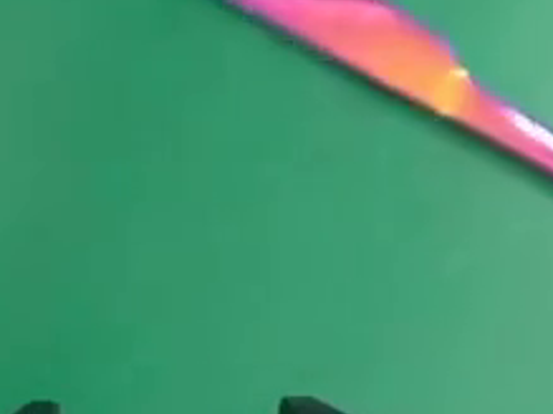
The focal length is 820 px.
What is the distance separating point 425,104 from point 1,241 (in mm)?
114

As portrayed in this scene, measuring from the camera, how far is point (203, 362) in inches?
7.32

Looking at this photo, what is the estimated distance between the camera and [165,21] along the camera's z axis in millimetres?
194

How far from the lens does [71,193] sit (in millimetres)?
177

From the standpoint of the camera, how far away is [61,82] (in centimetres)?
17.9

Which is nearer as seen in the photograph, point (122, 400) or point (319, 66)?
point (122, 400)

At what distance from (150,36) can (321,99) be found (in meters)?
0.046

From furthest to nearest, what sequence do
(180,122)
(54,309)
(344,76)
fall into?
(344,76)
(180,122)
(54,309)

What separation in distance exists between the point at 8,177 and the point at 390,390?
0.107m

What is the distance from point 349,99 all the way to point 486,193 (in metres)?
0.046

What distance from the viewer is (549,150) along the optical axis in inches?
9.44

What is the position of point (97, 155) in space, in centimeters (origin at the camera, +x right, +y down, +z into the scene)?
(-4.0, -1.2, 18.1)

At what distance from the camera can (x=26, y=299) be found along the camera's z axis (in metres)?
0.168

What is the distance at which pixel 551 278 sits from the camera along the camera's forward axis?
9.37 inches

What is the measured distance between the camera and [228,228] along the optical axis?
0.194m

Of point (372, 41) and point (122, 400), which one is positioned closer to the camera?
point (122, 400)

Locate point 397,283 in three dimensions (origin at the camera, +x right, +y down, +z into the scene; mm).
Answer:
(29, 20, 214)

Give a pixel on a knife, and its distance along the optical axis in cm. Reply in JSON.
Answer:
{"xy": [422, 71], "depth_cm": 22.4}
